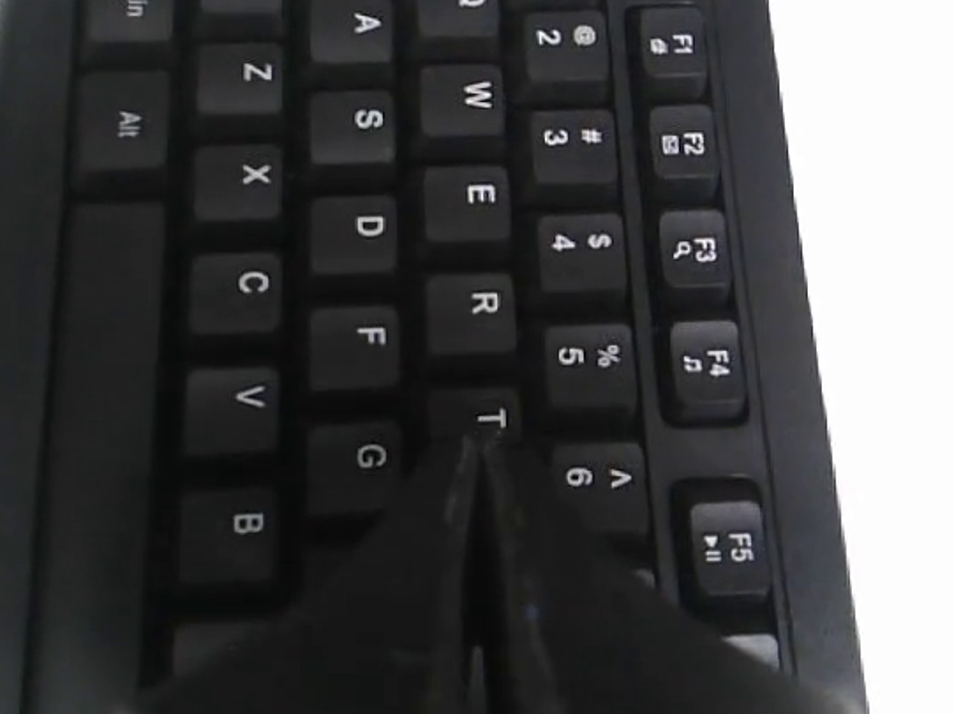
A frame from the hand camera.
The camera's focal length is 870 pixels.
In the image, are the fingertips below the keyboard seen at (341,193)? yes
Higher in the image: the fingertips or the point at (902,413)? the point at (902,413)
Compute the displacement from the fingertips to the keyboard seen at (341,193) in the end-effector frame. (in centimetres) 2.3 centimeters to the left, 3.8 centimeters up, 4.9 centimeters forward
